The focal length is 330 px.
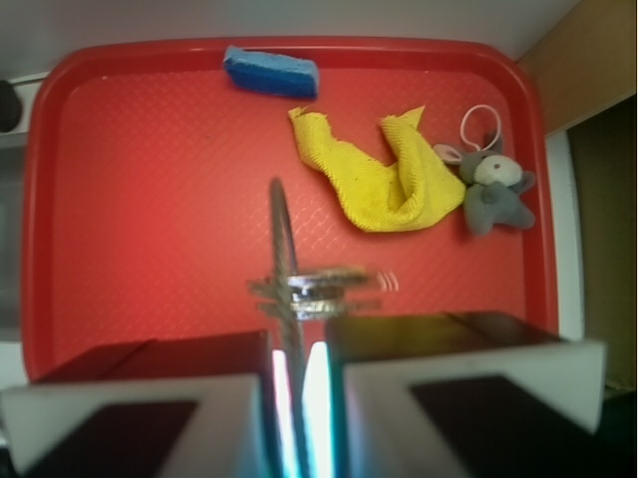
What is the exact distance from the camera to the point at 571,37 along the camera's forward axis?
8.27 inches

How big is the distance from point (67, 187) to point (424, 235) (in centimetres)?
28.9

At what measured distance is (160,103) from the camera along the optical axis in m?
0.261

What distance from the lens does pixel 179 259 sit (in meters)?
0.253

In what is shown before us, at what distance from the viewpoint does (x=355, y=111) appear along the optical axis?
265 millimetres

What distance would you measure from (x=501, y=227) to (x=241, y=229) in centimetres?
20.9

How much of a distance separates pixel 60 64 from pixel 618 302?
48.9 cm

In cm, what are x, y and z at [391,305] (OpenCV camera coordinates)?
(6.8, 4.8, 25.4)

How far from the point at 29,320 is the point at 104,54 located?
0.720 ft

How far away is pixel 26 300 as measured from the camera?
239 millimetres

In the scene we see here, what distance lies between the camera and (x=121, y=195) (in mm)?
255

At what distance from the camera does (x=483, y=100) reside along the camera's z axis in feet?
0.883

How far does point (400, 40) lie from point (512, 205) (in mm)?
159

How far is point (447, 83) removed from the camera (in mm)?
269

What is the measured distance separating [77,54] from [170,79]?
3.20 inches

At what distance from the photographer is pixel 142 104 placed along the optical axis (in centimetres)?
26.0

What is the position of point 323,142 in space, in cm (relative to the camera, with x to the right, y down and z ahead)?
(1.5, -7.1, 23.2)

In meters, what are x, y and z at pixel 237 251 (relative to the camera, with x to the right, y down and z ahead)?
(-0.050, 0.006, 0.254)
